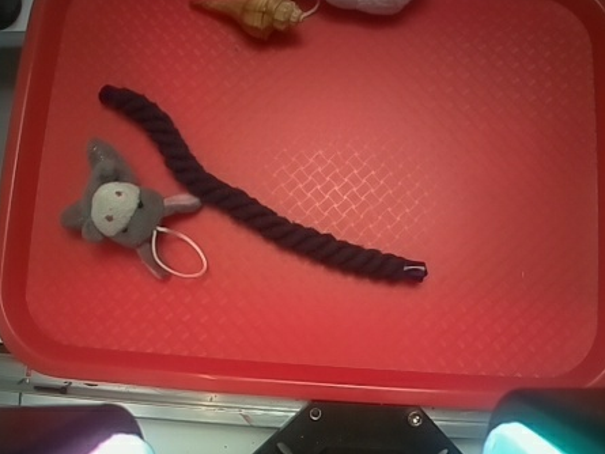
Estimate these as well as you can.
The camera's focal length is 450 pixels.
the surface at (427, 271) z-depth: 0.285 m
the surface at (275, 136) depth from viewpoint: 0.304 m
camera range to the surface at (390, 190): 0.295 m
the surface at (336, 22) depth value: 0.316 m
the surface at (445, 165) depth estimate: 0.297 m
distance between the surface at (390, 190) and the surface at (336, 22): 0.124 m
